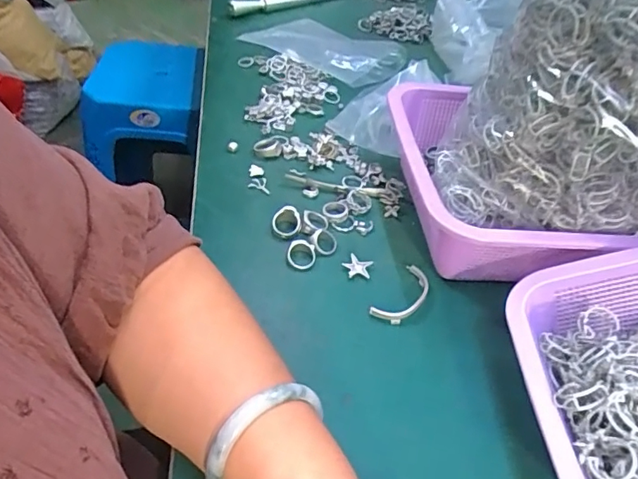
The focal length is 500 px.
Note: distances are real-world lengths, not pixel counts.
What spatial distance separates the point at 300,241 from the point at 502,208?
6.29 inches

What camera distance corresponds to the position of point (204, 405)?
0.255 meters

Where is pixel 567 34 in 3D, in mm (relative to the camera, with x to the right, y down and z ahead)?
(152, -126, 309)

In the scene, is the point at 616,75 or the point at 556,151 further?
the point at 556,151

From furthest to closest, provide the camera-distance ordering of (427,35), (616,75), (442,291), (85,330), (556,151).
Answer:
(427,35) → (442,291) → (556,151) → (616,75) → (85,330)

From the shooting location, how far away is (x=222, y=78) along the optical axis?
61.8 cm

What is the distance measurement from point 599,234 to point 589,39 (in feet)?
0.447

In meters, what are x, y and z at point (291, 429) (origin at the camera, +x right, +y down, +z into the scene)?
(-0.013, 0.090, 0.238)

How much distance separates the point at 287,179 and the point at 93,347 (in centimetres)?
26.2

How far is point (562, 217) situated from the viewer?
364mm

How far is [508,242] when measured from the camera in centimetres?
34.3

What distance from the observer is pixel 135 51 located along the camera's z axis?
3.654 ft

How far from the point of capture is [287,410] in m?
0.245

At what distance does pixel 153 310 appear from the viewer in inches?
10.87

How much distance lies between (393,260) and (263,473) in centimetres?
23.9

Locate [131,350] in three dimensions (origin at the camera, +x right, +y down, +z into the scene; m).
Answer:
(-0.100, 0.059, 0.269)

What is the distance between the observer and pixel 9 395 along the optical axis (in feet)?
0.586

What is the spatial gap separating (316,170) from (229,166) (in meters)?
0.085

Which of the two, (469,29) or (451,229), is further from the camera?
(469,29)

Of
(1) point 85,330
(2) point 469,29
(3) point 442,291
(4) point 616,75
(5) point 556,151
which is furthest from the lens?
(2) point 469,29

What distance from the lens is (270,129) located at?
1.775 ft

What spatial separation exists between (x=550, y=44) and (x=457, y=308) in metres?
0.199

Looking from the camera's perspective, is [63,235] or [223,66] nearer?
[63,235]
